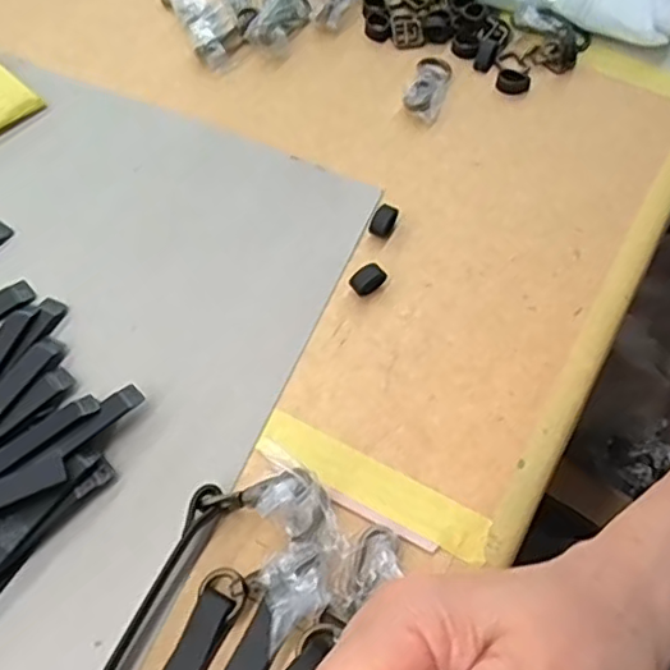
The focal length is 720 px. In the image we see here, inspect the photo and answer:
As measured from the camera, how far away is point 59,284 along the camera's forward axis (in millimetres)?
410

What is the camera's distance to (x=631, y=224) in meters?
0.439

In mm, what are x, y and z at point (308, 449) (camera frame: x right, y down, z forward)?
(-13, 58, 364)

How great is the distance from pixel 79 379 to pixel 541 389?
24.5cm

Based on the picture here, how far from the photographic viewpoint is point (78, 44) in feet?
1.635

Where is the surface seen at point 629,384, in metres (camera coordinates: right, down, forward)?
(0.410, 0.069, 0.997)

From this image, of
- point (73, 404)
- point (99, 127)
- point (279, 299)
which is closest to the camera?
point (73, 404)

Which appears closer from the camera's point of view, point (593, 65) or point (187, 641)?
point (187, 641)

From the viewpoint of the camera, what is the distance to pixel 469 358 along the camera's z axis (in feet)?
1.280

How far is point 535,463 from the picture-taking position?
1.188 ft

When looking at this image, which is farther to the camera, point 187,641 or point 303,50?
point 303,50

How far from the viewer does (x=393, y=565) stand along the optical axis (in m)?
0.321

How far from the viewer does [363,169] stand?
0.457 meters

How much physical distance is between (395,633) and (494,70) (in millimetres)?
408

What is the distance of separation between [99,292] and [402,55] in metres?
0.272

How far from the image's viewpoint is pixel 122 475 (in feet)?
1.182

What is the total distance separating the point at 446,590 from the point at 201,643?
150 mm

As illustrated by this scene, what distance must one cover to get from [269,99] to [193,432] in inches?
9.58

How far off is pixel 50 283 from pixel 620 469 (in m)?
0.809

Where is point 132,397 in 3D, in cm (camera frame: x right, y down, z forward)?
(-10.2, 3.1, 36.2)

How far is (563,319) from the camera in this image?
15.86 inches

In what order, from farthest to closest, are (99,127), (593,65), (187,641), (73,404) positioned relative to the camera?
(593,65) → (99,127) → (73,404) → (187,641)
